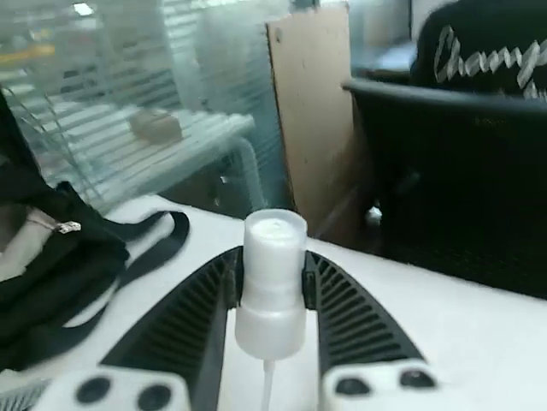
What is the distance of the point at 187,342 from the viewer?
0.09 m

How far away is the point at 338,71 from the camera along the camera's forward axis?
1.28 m

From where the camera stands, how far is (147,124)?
2.882ft

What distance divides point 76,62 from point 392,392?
2.636 ft

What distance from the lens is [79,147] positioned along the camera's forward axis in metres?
0.74

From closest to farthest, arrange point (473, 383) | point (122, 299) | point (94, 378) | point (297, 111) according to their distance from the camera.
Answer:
point (94, 378) < point (473, 383) < point (122, 299) < point (297, 111)

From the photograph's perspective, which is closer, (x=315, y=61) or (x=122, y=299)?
(x=122, y=299)

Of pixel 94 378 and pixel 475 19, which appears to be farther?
pixel 475 19

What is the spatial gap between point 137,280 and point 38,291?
14.2cm

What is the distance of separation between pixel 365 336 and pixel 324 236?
4.241 ft

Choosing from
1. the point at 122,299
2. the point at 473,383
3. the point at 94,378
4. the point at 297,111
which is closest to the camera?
the point at 94,378

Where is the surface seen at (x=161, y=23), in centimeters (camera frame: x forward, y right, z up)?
(85.9, -23.9, 39.2)

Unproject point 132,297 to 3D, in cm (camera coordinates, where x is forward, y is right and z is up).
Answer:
(54.0, -18.9, -13.3)

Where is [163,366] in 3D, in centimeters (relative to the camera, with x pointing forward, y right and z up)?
(8.4, -2.3, -3.5)

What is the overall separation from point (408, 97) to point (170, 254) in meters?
0.42

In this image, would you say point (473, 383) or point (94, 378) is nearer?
point (94, 378)

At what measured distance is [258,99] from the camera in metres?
1.16

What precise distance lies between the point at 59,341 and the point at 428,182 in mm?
564

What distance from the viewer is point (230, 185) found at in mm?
1118

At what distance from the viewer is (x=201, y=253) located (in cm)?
60.6

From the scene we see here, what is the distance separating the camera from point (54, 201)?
498 mm

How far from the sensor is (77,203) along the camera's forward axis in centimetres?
52.3

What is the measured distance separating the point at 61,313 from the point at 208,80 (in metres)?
0.71
